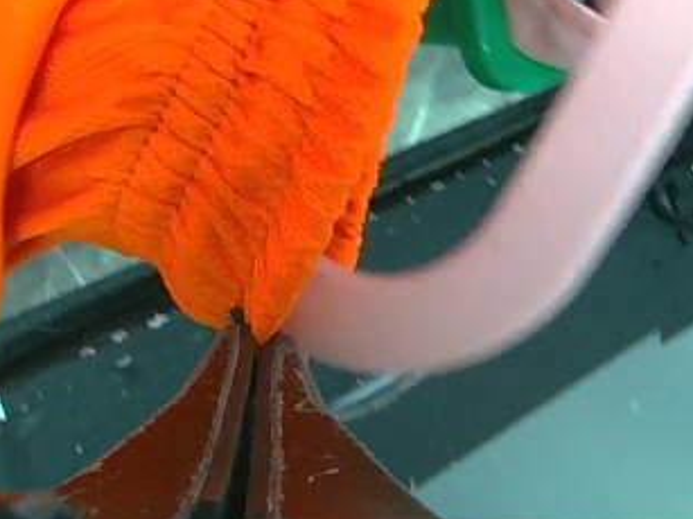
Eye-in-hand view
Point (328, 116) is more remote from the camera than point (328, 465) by 50 mm.
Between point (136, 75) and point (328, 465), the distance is 92 mm.
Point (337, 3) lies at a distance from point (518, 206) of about 43 mm.
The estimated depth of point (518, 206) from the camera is 129 mm.
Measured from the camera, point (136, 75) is 155 mm away.
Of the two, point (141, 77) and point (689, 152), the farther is point (689, 152).
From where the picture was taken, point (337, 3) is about 140 mm away.
